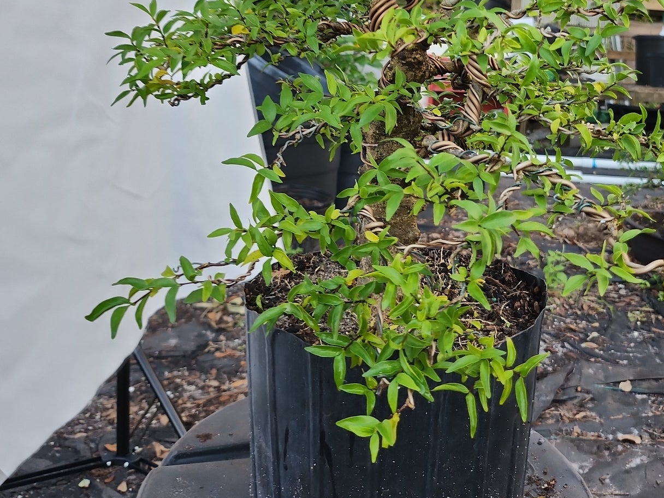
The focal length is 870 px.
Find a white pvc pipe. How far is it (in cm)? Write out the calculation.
Pixel: (610, 163)
Endpoints: (562, 160), (659, 166)
Apparent span = sqrt((659 - 562)**2 + (166 - 160)**2) = 97 px
True span ~ 34.9 cm
Depth = focal length * true span / apparent span = 870 * 34.9 / 97 = 313.0 cm
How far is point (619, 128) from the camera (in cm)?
121.6
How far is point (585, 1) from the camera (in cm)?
118.3
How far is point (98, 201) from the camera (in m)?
1.317
